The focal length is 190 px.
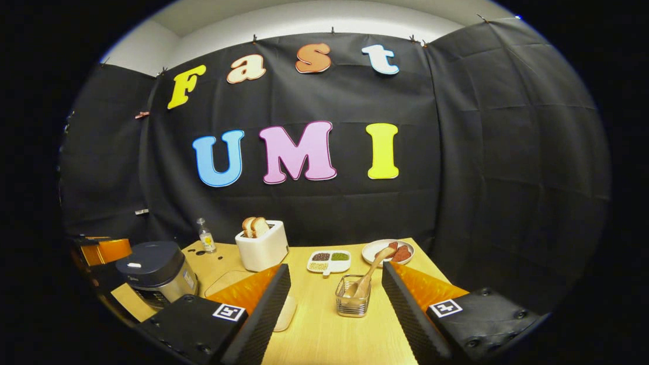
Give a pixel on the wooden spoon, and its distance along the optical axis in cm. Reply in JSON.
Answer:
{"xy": [367, 274], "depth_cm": 40.5}

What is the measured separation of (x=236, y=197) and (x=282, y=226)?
0.33 metres

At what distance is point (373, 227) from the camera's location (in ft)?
3.09

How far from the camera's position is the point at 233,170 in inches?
34.15

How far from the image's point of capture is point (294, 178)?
89.1 cm

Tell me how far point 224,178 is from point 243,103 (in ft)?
1.48

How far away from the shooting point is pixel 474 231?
2.298 feet

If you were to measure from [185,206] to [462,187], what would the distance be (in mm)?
1546

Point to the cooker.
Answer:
[157, 271]

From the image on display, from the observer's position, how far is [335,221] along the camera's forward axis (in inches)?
36.39

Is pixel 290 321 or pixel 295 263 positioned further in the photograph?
pixel 295 263

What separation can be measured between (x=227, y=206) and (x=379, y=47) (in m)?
1.44

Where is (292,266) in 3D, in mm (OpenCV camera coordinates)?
(-127, 364, 649)

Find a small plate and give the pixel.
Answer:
(374, 251)

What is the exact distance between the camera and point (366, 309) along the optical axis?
1.137 feet

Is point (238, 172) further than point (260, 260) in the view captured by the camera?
Yes

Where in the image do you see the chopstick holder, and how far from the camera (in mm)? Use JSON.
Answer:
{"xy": [353, 297], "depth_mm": 357}

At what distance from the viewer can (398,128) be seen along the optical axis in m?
0.92

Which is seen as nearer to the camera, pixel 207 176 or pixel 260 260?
pixel 260 260

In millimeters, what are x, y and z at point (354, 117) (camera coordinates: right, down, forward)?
(148, -377, 890)

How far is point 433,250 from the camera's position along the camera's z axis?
3.175 ft
